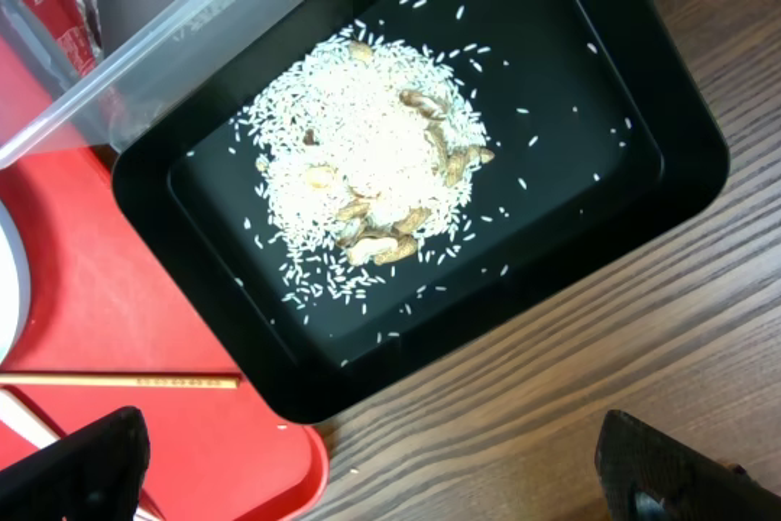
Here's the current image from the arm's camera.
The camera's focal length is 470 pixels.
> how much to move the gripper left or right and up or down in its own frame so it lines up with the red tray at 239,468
9.6cm left, then 20.4cm down
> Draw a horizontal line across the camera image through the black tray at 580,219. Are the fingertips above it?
no
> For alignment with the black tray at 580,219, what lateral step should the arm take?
11.7cm right
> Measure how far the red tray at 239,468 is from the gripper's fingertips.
approximately 28.3cm
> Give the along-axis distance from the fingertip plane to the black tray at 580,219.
approximately 17.9cm
